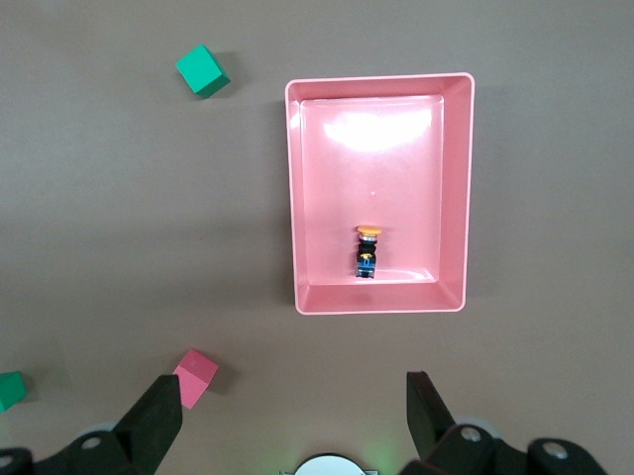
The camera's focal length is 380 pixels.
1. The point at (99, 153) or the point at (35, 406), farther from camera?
the point at (35, 406)
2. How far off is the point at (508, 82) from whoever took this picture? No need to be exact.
57 cm
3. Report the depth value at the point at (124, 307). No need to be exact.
67 cm
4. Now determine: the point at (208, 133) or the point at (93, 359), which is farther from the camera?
the point at (93, 359)
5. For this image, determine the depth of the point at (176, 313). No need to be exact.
67 cm
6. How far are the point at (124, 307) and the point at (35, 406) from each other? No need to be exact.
28 cm
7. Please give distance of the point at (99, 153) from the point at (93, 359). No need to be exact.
37 cm
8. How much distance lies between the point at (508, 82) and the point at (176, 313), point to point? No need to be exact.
65 cm
